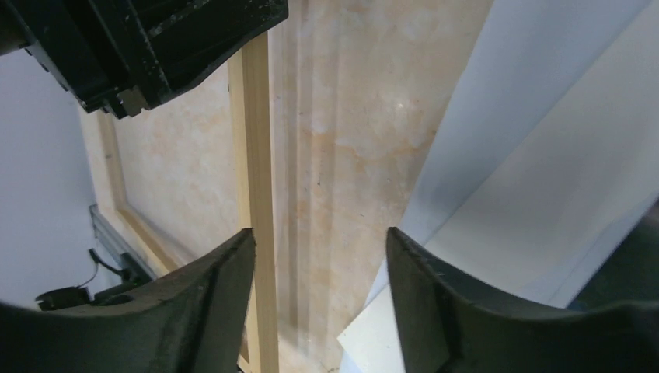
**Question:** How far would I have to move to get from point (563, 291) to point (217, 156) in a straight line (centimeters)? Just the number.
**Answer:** 24.9

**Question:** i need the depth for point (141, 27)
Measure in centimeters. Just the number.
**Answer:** 10.6

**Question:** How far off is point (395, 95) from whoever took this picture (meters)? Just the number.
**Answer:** 0.155

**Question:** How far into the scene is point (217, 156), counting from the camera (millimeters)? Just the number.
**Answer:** 282

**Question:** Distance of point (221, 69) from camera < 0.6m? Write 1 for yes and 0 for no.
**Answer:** 1

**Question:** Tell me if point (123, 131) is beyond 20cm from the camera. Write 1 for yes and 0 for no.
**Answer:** 1

